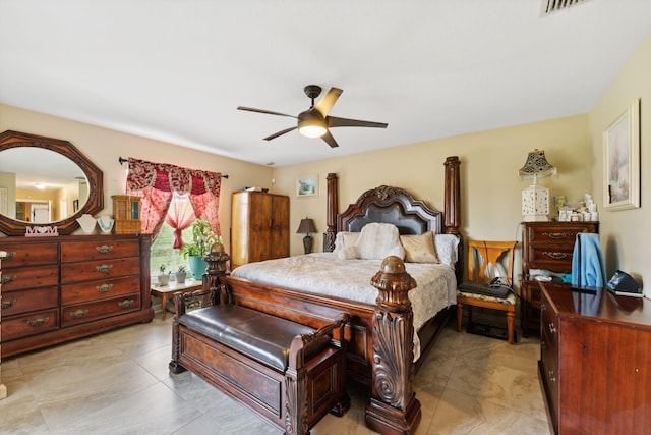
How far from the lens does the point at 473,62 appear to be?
204 centimetres

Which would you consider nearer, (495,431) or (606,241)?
(495,431)

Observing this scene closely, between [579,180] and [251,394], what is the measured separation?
394 cm

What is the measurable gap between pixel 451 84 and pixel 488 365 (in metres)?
2.52

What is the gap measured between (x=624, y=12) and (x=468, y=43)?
2.66 feet

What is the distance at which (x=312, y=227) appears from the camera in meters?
5.01

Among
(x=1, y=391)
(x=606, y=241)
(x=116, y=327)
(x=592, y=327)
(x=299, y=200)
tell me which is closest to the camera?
(x=592, y=327)

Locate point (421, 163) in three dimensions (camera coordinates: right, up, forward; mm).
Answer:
(1444, 810, 4008)

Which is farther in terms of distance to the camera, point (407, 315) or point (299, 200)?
point (299, 200)

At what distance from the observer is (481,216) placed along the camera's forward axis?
11.7 ft

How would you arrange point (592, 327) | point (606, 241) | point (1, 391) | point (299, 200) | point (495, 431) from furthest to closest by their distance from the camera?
point (299, 200) → point (606, 241) → point (1, 391) → point (495, 431) → point (592, 327)

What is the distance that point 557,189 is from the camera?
314 cm

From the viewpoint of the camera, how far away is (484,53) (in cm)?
193

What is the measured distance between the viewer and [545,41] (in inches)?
71.1

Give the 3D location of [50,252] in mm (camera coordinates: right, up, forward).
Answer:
(-2876, -362, 2789)

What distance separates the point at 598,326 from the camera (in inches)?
53.0

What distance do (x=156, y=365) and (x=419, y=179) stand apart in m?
3.86

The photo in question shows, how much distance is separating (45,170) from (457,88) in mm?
4527

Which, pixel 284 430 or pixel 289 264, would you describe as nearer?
pixel 284 430

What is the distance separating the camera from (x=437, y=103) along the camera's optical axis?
273 centimetres

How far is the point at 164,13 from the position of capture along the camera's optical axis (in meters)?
1.57

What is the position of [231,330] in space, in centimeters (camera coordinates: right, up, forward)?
(-66, -79, 188)

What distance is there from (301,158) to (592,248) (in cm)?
405
